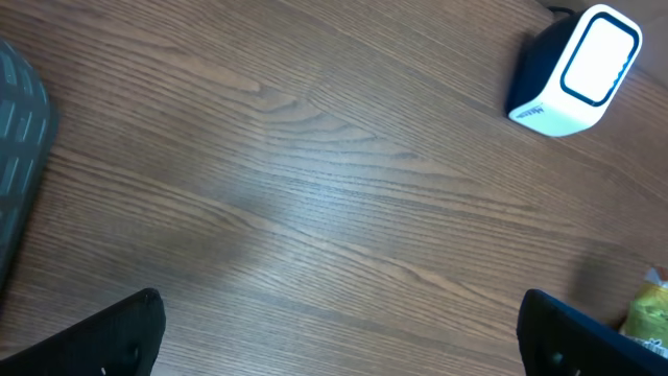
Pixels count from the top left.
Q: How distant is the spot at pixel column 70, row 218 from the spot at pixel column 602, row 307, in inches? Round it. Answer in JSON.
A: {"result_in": 25}
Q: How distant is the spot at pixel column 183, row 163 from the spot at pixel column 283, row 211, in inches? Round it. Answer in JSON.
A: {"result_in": 4}
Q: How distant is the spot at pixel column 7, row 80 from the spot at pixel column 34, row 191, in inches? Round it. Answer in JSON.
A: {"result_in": 4}
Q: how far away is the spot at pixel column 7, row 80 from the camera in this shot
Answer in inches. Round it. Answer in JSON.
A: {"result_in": 8}
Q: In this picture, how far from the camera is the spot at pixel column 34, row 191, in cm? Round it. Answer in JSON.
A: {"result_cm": 28}
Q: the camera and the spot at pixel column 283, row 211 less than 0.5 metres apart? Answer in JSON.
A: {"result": true}
